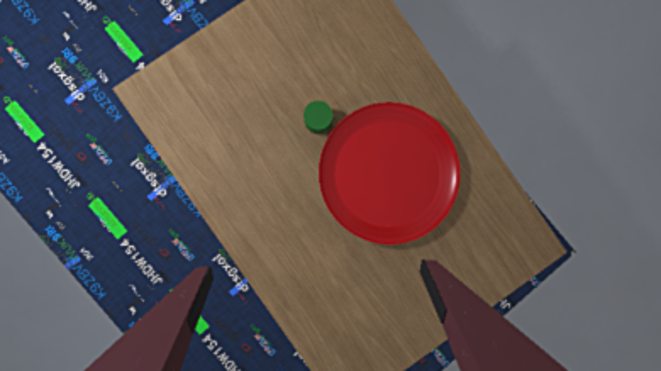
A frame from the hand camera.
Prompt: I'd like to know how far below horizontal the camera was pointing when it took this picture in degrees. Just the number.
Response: 86

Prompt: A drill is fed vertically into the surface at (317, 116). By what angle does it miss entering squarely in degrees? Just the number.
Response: 1

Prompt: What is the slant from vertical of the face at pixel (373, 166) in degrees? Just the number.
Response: 90

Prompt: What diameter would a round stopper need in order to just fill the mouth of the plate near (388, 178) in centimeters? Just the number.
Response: 20

